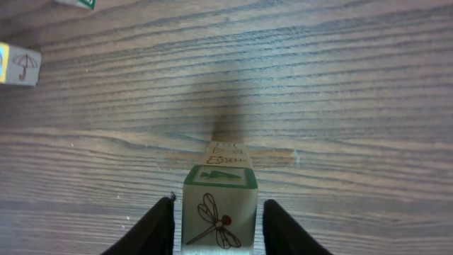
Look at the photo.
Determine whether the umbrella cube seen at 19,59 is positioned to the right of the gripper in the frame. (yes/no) No
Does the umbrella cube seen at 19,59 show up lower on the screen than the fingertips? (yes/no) No
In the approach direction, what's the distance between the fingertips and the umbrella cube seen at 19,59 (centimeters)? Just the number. 11.9
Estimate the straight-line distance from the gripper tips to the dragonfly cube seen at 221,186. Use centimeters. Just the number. 1.4
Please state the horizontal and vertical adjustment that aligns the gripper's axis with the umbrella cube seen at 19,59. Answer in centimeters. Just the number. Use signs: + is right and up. -16.8, 4.4
